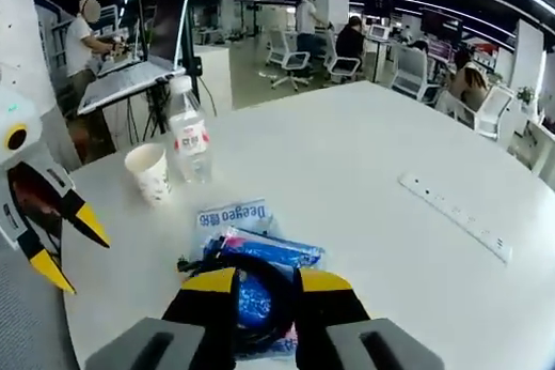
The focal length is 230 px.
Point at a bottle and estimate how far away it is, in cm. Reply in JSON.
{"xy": [187, 116], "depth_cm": 29.9}
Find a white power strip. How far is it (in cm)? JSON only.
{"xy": [438, 201], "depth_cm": 31.0}
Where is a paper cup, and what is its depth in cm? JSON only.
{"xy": [156, 190], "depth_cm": 30.4}
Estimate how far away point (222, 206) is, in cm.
29.7
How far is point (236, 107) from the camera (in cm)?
251.2
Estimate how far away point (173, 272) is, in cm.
23.8
